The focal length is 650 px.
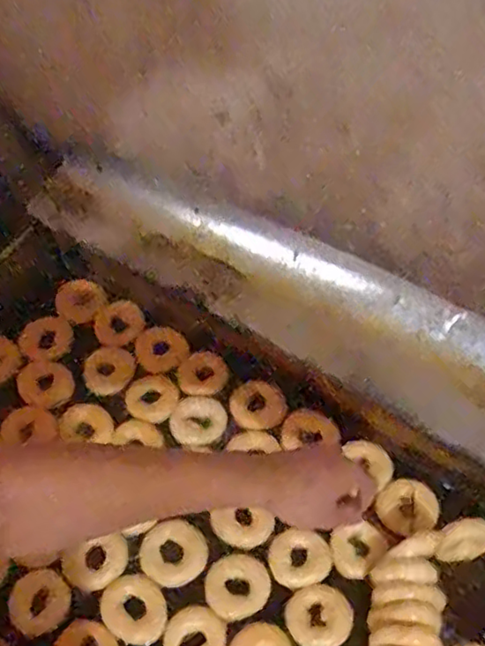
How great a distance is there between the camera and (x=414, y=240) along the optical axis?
2.382 ft

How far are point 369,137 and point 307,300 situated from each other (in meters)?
0.228

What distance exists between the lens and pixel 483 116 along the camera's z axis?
1.927 ft

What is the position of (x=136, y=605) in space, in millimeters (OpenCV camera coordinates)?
(-126, 334, 737)

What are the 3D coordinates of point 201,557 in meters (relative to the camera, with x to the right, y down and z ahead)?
(-0.050, 0.285, 0.764)

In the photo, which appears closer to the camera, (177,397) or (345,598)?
(345,598)

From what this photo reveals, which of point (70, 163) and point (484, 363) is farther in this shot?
point (70, 163)

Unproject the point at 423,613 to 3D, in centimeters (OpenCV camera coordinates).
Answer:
(18.8, 30.2, 65.7)

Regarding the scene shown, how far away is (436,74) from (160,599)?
624mm

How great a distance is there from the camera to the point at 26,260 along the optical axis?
0.890 meters

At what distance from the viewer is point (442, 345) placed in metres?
0.775

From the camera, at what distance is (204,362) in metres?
0.903

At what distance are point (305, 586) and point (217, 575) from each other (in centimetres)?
10.5

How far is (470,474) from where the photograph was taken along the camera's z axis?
76.2 cm

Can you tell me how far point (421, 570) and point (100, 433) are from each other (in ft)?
1.435

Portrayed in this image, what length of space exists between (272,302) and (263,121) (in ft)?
0.766

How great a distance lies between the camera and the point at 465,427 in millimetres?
763

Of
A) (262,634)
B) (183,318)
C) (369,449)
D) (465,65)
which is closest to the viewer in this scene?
(465,65)

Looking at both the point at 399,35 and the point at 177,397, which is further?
the point at 177,397

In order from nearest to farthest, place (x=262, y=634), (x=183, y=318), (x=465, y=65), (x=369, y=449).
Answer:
(x=465, y=65) → (x=262, y=634) → (x=369, y=449) → (x=183, y=318)

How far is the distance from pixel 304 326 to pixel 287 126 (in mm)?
252

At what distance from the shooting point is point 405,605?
2.170 feet

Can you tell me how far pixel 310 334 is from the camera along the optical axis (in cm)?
84.9
